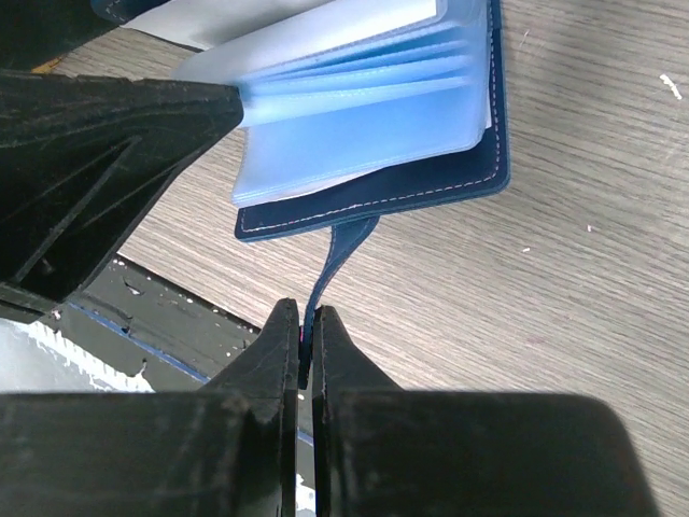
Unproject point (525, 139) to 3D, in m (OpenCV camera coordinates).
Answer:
(0.066, -0.043, 0.173)

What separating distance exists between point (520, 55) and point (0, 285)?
0.170 m

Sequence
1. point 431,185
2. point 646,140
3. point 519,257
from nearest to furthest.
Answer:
1. point 431,185
2. point 646,140
3. point 519,257

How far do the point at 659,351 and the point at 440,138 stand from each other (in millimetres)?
132

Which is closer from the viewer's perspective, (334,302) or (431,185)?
(431,185)

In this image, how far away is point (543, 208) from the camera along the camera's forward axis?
0.595 ft

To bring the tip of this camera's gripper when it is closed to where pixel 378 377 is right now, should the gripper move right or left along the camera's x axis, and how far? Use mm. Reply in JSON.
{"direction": "right", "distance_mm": 18}

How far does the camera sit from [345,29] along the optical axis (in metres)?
0.122

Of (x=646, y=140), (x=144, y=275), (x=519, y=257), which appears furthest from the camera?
(x=144, y=275)

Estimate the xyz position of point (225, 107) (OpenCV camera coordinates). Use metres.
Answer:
(-0.035, -0.044, 0.133)

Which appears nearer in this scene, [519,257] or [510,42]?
[510,42]

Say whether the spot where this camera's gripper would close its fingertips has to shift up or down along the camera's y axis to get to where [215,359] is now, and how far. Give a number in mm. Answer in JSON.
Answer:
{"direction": "down", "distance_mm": 49}

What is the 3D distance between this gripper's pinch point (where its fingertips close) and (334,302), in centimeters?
9.3

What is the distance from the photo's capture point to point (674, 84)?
150mm

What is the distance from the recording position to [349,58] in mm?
127

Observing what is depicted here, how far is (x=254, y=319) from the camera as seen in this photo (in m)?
0.271

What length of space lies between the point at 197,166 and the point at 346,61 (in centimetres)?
13.6

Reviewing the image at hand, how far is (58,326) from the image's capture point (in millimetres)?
356

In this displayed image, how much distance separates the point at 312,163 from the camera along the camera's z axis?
0.148 meters

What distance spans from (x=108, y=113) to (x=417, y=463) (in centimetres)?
10.1

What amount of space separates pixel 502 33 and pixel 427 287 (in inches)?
4.18

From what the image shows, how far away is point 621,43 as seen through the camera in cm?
15.1

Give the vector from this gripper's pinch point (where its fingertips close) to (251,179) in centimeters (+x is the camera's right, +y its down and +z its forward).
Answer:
(-2.0, -4.4, 0.7)

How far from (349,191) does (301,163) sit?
0.018 metres

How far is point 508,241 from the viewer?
192 mm

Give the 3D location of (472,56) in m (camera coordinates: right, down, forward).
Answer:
(0.033, -0.052, 0.123)

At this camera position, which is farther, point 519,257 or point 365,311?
point 365,311
